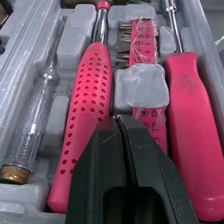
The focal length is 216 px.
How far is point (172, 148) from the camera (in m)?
0.098
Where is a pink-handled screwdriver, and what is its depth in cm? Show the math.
Location: (193, 117)
Opposite edges: (168, 109), (209, 100)
Size in pixels = √((209 - 168)² + (109 - 100)²) = 42 px
Physical size ≈ 2.0 cm
Depth = focal length · physical size / size in pixels = 216 · 2.0 / 42 = 10.3 cm
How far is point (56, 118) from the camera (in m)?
0.112
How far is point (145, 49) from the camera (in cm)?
13.4
